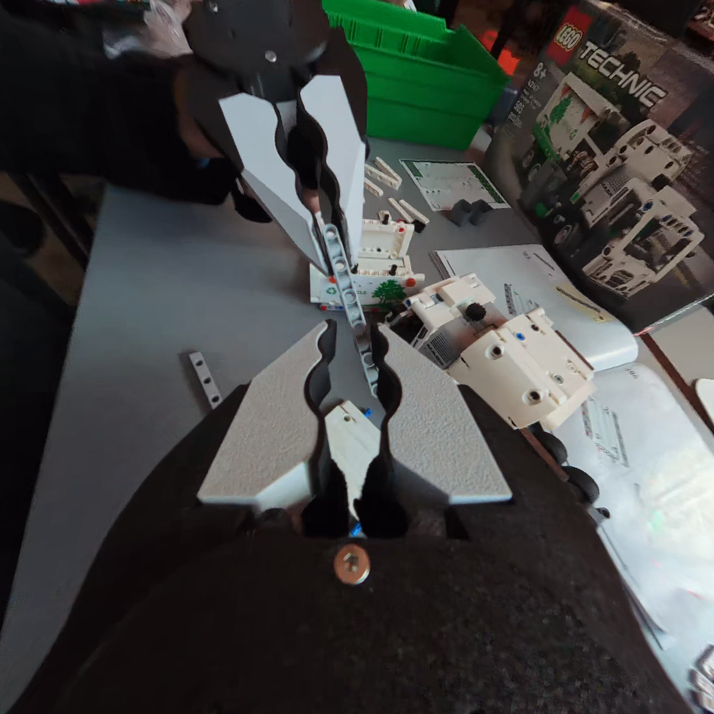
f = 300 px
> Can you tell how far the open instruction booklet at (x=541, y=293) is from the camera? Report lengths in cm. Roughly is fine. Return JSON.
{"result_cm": 36}
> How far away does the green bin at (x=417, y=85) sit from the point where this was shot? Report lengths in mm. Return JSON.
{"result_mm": 409}
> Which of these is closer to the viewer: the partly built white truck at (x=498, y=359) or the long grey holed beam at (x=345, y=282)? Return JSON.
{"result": "long grey holed beam"}
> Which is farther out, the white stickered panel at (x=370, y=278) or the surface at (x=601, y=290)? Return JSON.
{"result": "surface at (x=601, y=290)"}
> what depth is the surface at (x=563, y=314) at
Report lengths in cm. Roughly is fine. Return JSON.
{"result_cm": 34}
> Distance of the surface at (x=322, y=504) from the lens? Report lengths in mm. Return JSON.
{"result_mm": 199}
